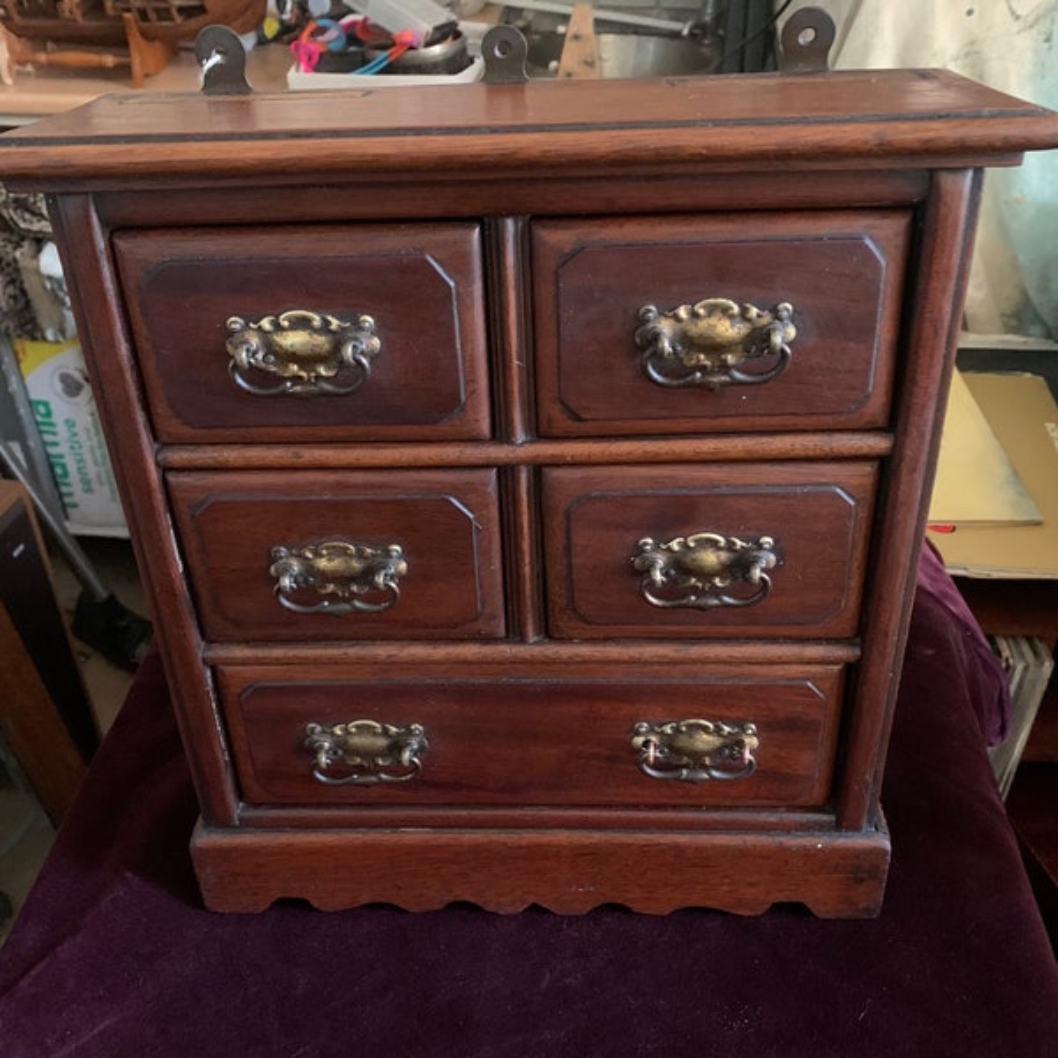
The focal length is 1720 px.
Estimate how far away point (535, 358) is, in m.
0.649
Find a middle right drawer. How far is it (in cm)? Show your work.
Pixel: (707, 549)
Edges: (545, 552), (866, 545)
Size in the image = √((866 − 545)² + (552 − 545)²) = 321 px
Real size ≈ 12.7 cm
Depth = focal length × real size ÷ size in the image = 1720 × 12.7 ÷ 321 = 68.0 cm
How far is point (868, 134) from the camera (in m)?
0.597
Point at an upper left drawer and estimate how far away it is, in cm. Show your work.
Pixel: (309, 330)
Edges: (133, 323), (485, 341)
Size in the image = √((485 − 133)² + (341 − 323)²) = 352 px
Real size ≈ 13.2 cm
Depth = focal length × real size ÷ size in the image = 1720 × 13.2 ÷ 352 = 64.5 cm
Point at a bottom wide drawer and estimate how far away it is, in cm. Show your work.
Pixel: (535, 739)
Edges: (233, 739), (831, 739)
Size in the image = 831 − 233 = 598 px
Real size ≈ 25.5 cm
Depth = focal length × real size ÷ size in the image = 1720 × 25.5 ÷ 598 = 73.3 cm
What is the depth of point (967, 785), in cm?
80.4
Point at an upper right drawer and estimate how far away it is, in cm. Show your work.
Pixel: (716, 323)
Edges: (536, 334), (900, 305)
Size in the image = √((900 − 536)² + (334 − 305)²) = 365 px
Real size ≈ 13.4 cm
Depth = focal length × real size ÷ size in the image = 1720 × 13.4 ÷ 365 = 63.1 cm
